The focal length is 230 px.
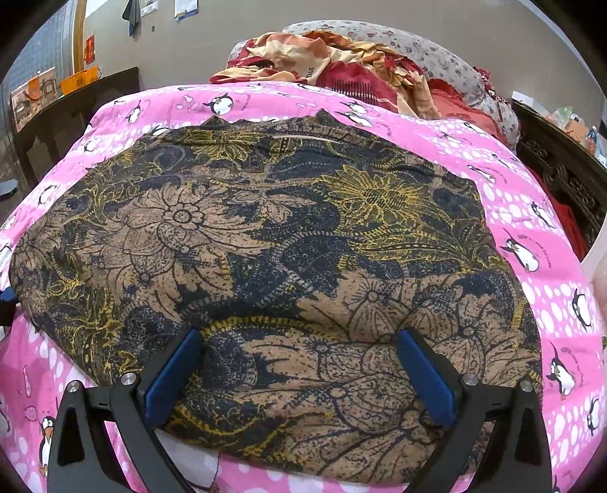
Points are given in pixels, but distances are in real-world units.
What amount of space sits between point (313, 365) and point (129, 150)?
34.5 cm

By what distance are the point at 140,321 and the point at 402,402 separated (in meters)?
0.140

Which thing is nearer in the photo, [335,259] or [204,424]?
[204,424]

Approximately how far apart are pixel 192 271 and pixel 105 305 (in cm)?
6.4

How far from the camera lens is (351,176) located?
0.629 ft

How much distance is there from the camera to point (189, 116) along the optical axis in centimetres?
26.5

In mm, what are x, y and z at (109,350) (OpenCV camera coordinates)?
(-106, 51, 89)

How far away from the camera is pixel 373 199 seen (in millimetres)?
178

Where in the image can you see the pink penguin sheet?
(550, 288)

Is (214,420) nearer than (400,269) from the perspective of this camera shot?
Yes

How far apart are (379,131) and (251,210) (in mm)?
191

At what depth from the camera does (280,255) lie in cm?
13.9

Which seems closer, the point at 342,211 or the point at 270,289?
the point at 270,289

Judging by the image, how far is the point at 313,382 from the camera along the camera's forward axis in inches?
3.68

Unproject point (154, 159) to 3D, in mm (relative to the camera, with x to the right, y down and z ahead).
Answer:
(-171, -119, 216)

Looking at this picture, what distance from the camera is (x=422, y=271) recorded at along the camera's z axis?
0.132 metres

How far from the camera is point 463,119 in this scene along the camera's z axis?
0.547m

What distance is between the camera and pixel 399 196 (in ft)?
0.601
